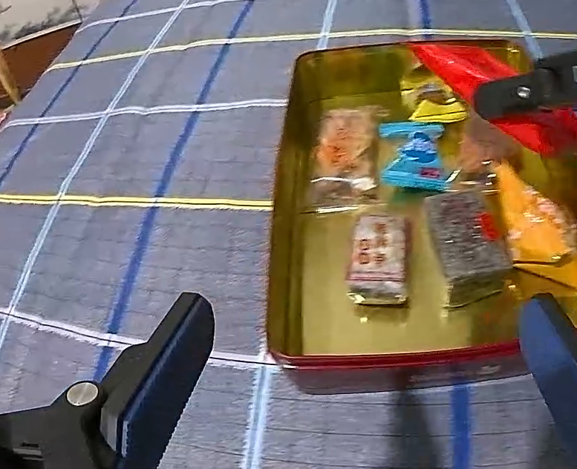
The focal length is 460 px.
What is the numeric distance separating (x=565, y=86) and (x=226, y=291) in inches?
8.53

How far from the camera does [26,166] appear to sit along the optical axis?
40.3 cm

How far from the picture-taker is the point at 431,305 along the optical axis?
0.245m

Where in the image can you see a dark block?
(468, 255)

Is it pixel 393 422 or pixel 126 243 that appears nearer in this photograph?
pixel 393 422

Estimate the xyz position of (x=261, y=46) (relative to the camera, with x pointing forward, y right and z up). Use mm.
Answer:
(438, -32, 189)

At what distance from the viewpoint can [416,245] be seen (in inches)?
10.60

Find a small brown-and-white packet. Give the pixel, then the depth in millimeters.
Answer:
(380, 259), 241 millimeters

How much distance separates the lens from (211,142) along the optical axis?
1.189ft

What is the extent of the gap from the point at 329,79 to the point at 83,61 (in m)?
0.353

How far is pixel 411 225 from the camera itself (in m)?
0.278

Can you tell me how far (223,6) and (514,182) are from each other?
0.436 metres

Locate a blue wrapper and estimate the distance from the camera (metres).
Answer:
(416,159), 0.281 metres

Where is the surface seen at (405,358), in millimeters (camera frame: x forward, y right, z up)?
(186, 48, -54)

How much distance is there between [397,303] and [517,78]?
13.2 cm

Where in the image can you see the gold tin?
(289, 251)

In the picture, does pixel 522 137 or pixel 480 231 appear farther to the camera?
pixel 480 231

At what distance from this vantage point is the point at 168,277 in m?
0.294

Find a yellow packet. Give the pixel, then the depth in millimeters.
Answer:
[431, 103], 305 millimeters

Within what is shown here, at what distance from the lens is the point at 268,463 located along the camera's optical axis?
0.703 ft

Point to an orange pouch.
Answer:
[542, 222]

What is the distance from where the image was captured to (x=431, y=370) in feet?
0.646
